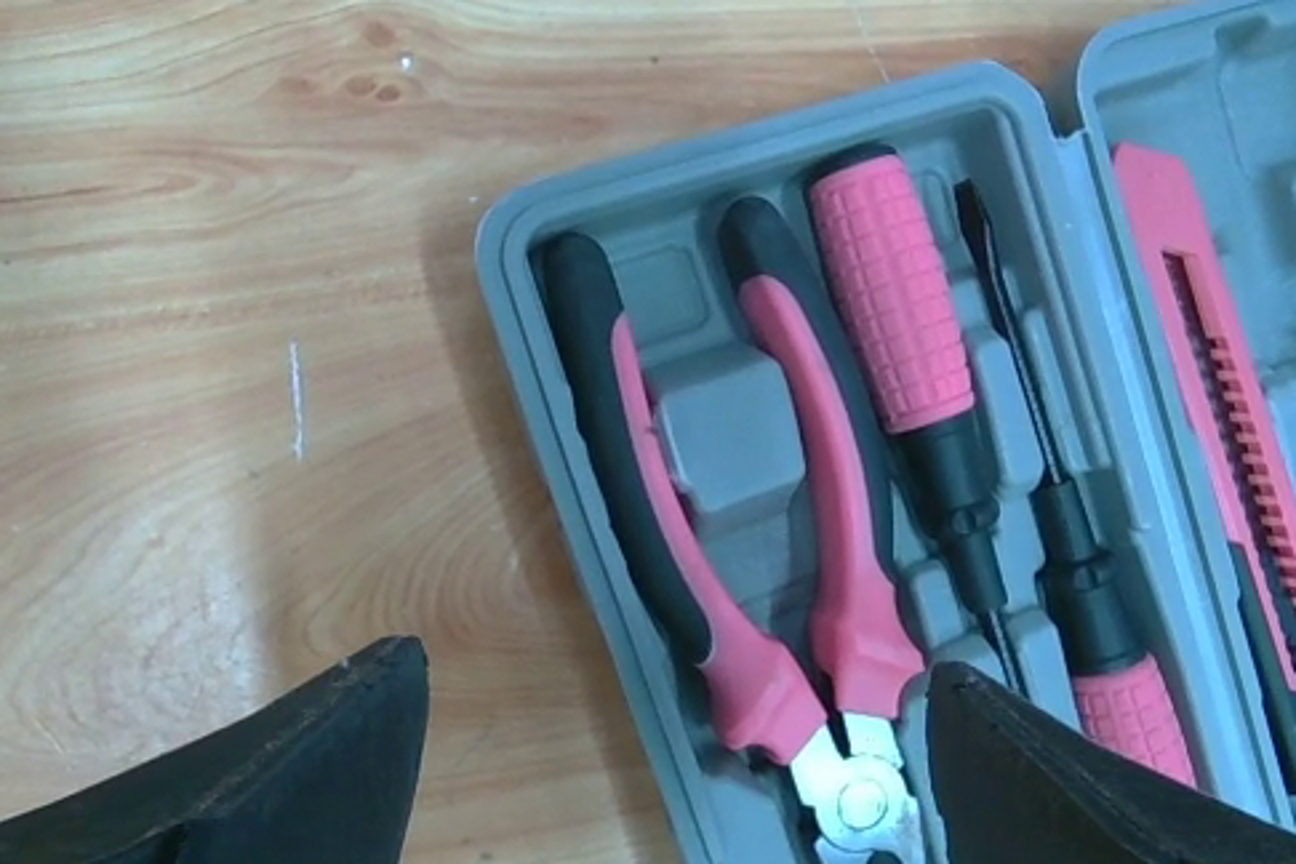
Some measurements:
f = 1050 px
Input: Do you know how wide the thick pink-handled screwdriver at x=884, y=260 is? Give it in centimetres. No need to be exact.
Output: 2 cm wide.
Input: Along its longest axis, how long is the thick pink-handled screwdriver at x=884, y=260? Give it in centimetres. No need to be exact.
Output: Estimated 10 cm.
